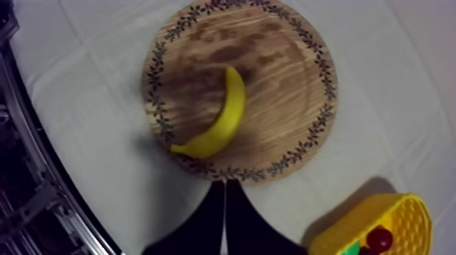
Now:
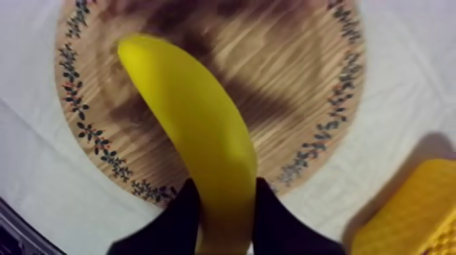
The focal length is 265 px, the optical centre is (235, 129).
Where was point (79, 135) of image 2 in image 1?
[147, 100]
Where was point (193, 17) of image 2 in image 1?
[243, 58]
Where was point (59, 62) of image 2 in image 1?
[152, 50]
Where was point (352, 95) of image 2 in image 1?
[324, 130]
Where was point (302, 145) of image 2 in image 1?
[287, 152]
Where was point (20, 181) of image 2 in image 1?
[73, 119]
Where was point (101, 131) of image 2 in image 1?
[164, 102]
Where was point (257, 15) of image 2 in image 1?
[279, 68]
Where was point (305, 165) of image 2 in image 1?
[286, 166]
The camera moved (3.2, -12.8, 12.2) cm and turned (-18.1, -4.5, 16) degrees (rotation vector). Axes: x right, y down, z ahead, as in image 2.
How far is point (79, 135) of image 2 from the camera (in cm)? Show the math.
Same point in image 1: (147, 100)
Lens distortion: too large to triangulate
Depth by eye ≈ 23.0 cm
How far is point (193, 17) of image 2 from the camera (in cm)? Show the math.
Same point in image 1: (243, 58)
Lens distortion: too large to triangulate
Depth by eye ≈ 22.0 cm
